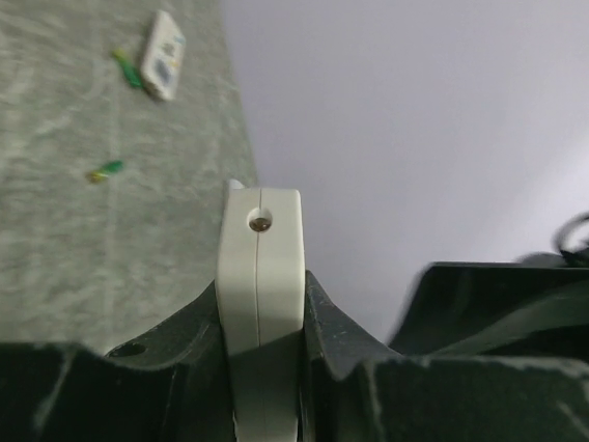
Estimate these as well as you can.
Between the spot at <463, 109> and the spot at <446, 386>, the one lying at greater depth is the spot at <463, 109>.
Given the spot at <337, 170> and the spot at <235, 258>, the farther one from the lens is the spot at <337, 170>.
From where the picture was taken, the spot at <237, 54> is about 82.6 centimetres away.
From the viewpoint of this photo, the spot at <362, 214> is 79.6 centimetres away.
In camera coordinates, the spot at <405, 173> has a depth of 76.9 centimetres.
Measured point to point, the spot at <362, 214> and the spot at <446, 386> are 77.2 centimetres apart.
